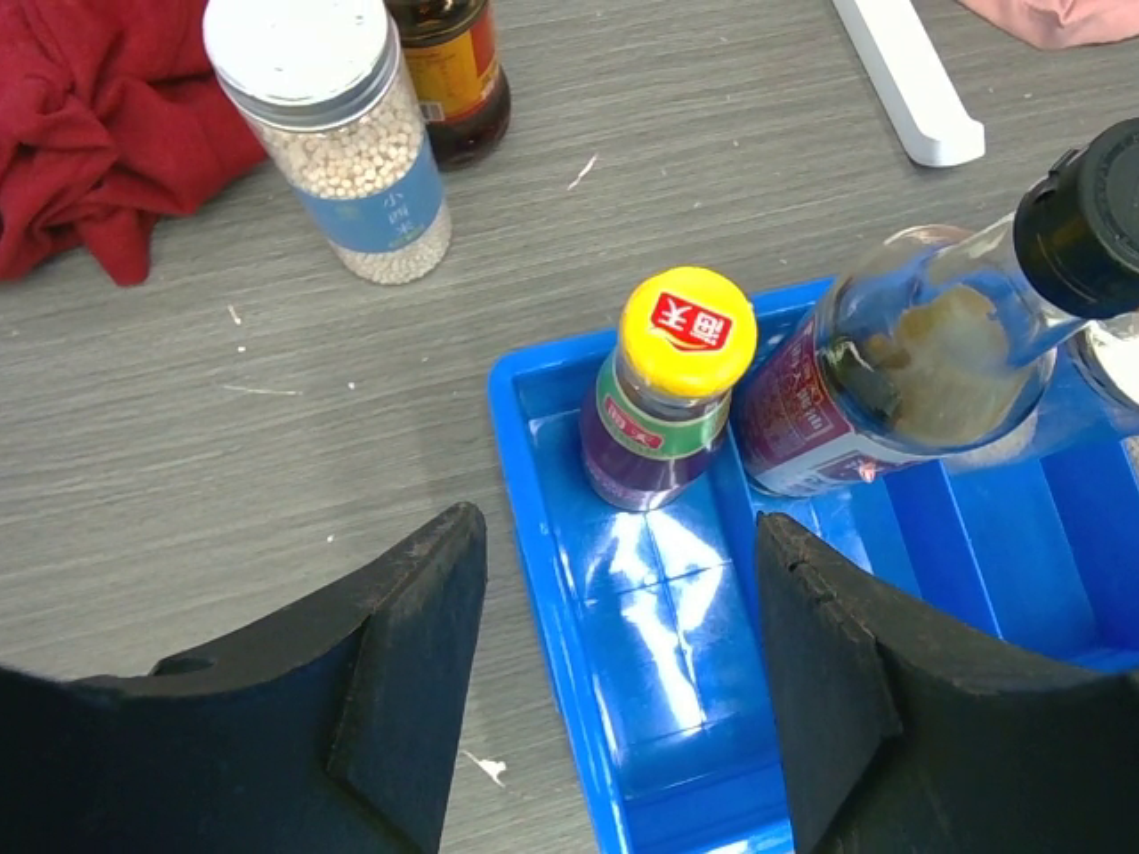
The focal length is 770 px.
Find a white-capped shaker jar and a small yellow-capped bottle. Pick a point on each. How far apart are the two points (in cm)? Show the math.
White-capped shaker jar: at (306, 61), depth ≈ 23.8 cm
Small yellow-capped bottle: at (678, 360), depth ≈ 18.1 cm
Offset across the image ≈ 14.9 cm
Depth offset = 23.8 - 18.1 = 5.7 cm
Total distance = √(offset across the image² + depth offset²) = √(14.9² + 5.7²) = 16.0 cm
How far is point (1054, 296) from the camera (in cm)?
14.6
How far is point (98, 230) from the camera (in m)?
0.35
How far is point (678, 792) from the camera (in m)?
0.33
